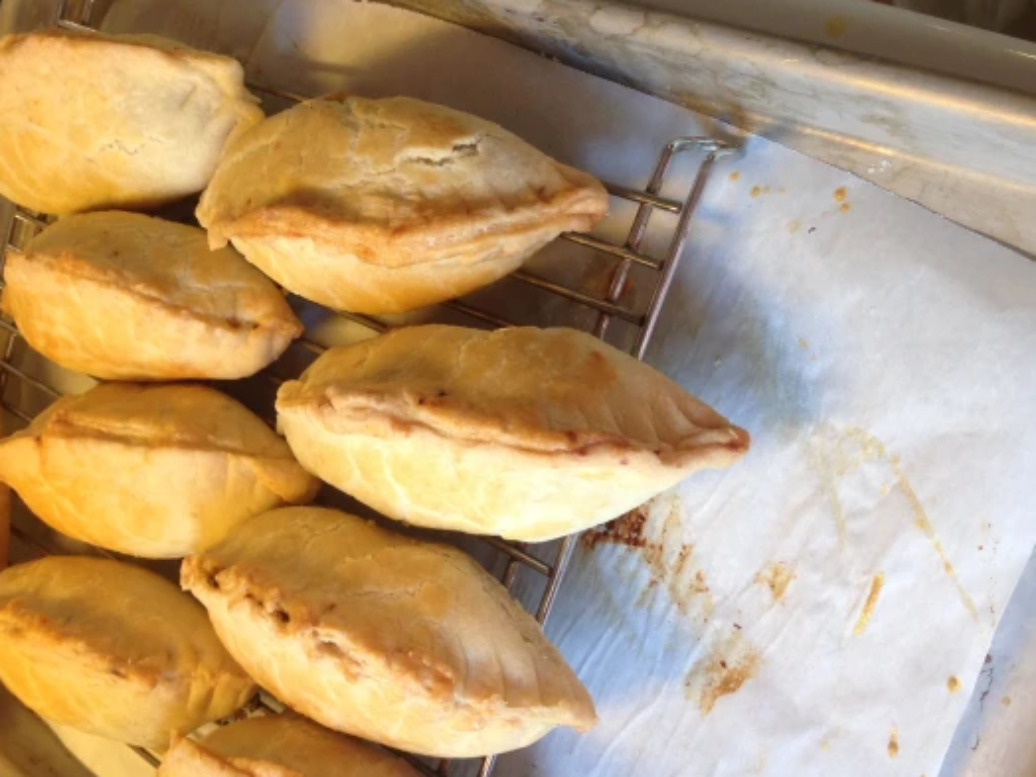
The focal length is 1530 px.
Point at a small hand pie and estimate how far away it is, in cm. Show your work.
Location: (501, 428)
Endpoints: (279, 416), (746, 443)
Size in pixels = sqrt((746 - 279)**2 + (443 - 416)**2) = 468 px
Real size ~ 14.4 cm
Depth = focal length * real size / size in pixels = 1530 * 14.4 / 468 = 47.1 cm
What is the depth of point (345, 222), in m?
0.487
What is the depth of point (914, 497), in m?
0.484
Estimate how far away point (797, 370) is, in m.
0.500
